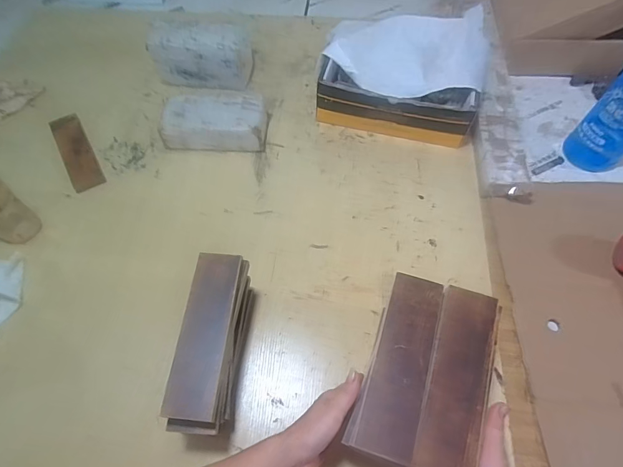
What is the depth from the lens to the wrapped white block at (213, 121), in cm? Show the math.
Opposite edges: (160, 121), (267, 124)
Real span across the view ≈ 22.4 cm
Span in the image = √((267 - 160)² + (124 - 121)²) = 107 px
Focal length ≈ 360 px
Distance = focal length · real span / span in the image = 360 · 22.4 / 107 = 75.4 cm
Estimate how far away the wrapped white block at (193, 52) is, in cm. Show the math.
Opposite edges: (147, 49), (253, 56)
Real span across the view ≈ 24.3 cm
Span in the image = √((253 - 147)² + (56 - 49)²) = 106 px
Distance = focal length · real span / span in the image = 360 · 24.3 / 106 = 82.5 cm
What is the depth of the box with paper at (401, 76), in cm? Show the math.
Opposite edges: (317, 77), (485, 77)
Real span across the view ≈ 35.0 cm
Span in the image = 485 - 317 = 168 px
Distance = focal length · real span / span in the image = 360 · 35.0 / 168 = 75.0 cm
